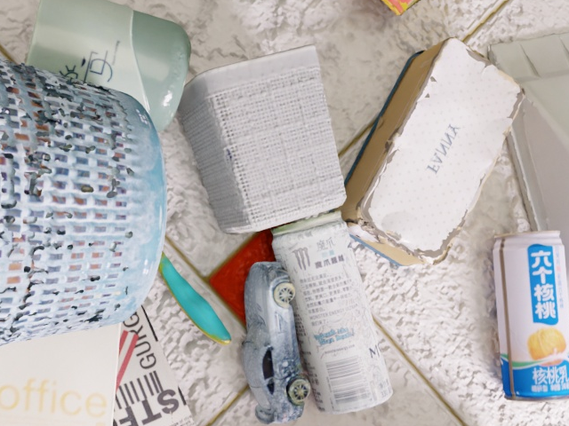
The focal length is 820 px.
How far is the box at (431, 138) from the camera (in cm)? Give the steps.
Endpoints: (480, 55), (378, 253)
True size ≈ 17.5 cm
Size in pixels = sqrt((480 - 378)^2 + (253 - 55)^2) = 223 px
Depth = focal length * true size / size in pixels = 820 * 17.5 / 223 = 64.3 cm
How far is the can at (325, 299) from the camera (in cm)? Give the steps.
Endpoints: (305, 219), (359, 410)
True size ≈ 15.0 cm
Size in pixels = sqrt((359 - 305)^2 + (410 - 219)^2) = 198 px
Depth = focal length * true size / size in pixels = 820 * 15.0 / 198 = 62.1 cm
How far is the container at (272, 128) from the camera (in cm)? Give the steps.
Endpoints: (239, 62), (280, 225)
True size ≈ 12.3 cm
Size in pixels = sqrt((280 - 239)^2 + (225 - 62)^2) = 168 px
Depth = focal length * true size / size in pixels = 820 * 12.3 / 168 = 60.0 cm
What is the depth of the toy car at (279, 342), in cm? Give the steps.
Endpoints: (258, 262), (284, 422)
True size ≈ 12.1 cm
Size in pixels = sqrt((284 - 258)^2 + (422 - 262)^2) = 162 px
Depth = focal length * true size / size in pixels = 820 * 12.1 / 162 = 61.2 cm
